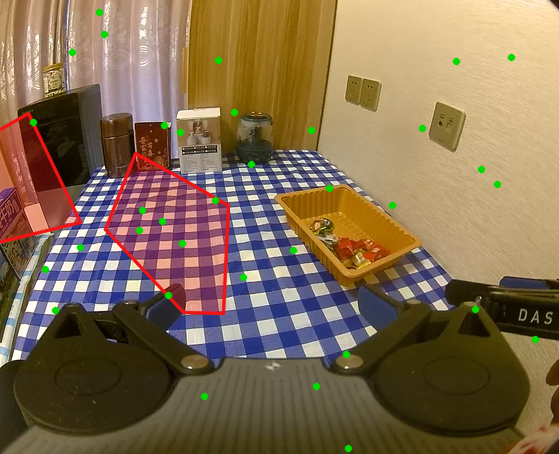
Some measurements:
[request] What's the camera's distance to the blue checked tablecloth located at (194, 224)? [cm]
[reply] Roughly 56.9 centimetres from the viewpoint.
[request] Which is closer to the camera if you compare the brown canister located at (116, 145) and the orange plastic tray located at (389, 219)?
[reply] It looks like the orange plastic tray is nearer.
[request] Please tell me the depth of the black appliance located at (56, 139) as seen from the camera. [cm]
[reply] 68.3 centimetres or so.
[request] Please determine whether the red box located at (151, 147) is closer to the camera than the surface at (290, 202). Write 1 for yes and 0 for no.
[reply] 0
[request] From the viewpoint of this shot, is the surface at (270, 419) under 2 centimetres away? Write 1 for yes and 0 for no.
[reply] 0
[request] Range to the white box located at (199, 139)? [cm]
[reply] Depth: 71.7 centimetres.
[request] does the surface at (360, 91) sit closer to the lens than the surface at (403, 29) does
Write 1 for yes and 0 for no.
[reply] 0
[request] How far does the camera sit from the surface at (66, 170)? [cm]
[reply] That's 76.9 centimetres.
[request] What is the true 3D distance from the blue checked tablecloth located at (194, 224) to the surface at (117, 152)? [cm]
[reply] Around 38.5 centimetres.
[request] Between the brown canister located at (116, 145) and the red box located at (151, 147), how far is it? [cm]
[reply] About 11.5 centimetres apart.
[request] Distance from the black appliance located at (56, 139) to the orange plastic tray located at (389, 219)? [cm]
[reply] They're about 112.6 centimetres apart.
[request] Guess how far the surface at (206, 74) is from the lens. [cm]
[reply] 72.2 centimetres or so.
